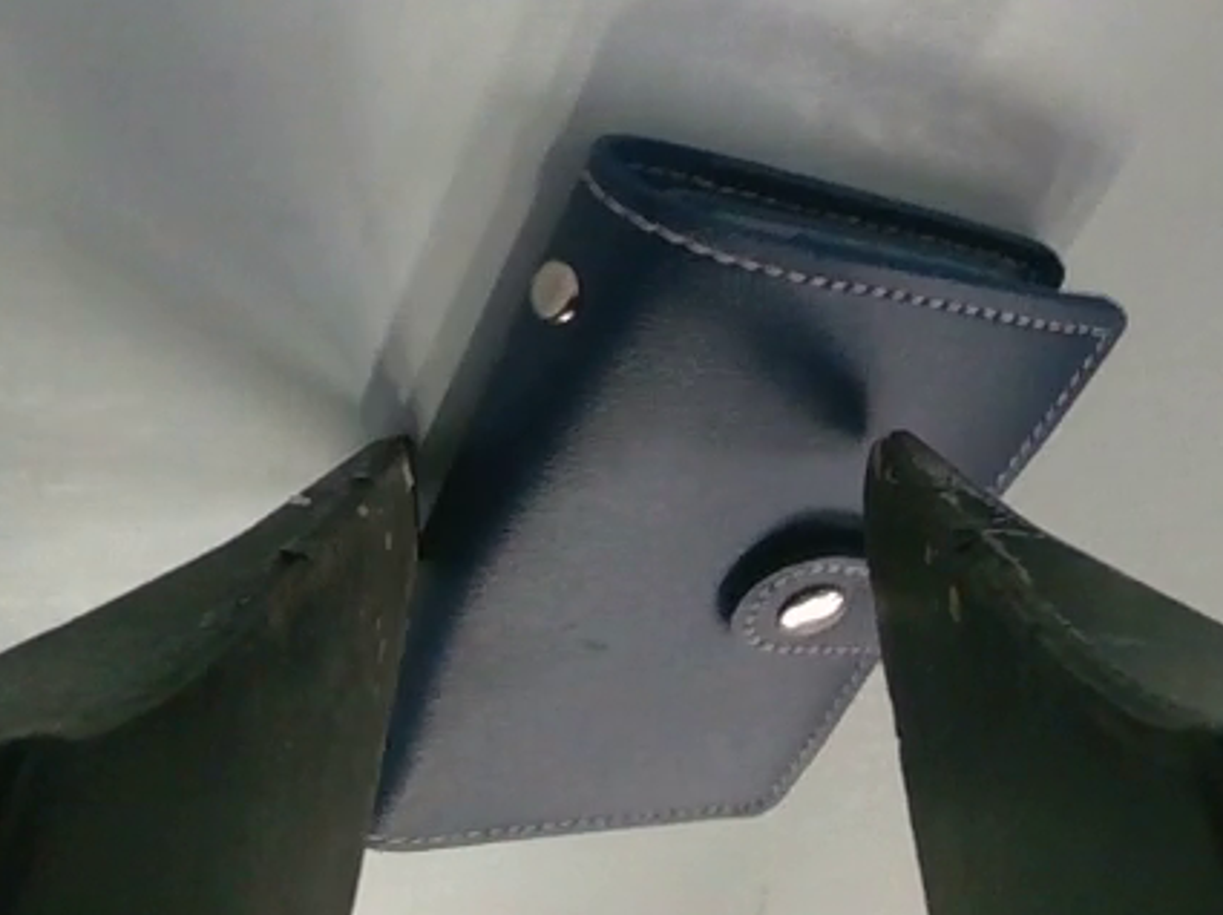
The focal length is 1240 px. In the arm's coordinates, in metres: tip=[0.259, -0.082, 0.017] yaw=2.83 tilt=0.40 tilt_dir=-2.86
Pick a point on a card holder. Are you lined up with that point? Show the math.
Card holder: at (766, 317)
Where the gripper would land: (631, 456)
Error right in the picture ≈ 0.015 m
Error up in the picture ≈ 0.021 m
Picture right, in the arm's axes = (cos(yaw), sin(yaw)) = (cos(2.83), sin(2.83)) = (-0.952, 0.307)
Picture up, in the arm's axes = (-sin(yaw), cos(yaw)) = (-0.307, -0.952)
Move = error right · picture right + error up · picture up = 0.015 · (-0.952, 0.307) + 0.021 · (-0.307, -0.952) = (-0.021, -0.015) m
New position = tip + move = (0.259, -0.082) + (-0.021, -0.015) = (0.238, -0.097) m
Length of the move = √((-0.021)² + (-0.015)²) = 0.026 m
Lined up (within 0.02 m)? 0.026 ≥ 0.02, so no
